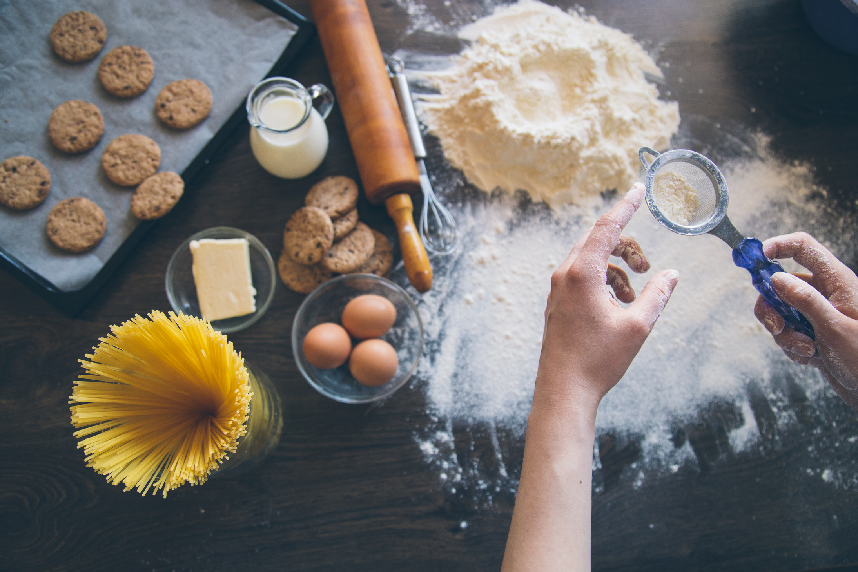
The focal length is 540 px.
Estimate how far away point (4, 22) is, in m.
0.523
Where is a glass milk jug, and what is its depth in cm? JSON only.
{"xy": [288, 126], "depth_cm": 49.9}
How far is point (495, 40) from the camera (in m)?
0.563
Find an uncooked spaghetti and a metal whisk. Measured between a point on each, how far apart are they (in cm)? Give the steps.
Uncooked spaghetti: pixel (160, 401), depth ≈ 38.8 cm
Metal whisk: pixel (432, 207), depth ≈ 54.9 cm
Gap in the image plane ≈ 25.6 cm
Depth gap = 54.9 − 38.8 = 16.1 cm
Distance = √(gap in the image plane² + depth gap²) = √(25.6² + 16.1²) = 30.2 cm
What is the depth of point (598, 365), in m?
0.382
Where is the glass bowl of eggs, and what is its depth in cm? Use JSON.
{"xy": [357, 338], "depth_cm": 50.6}
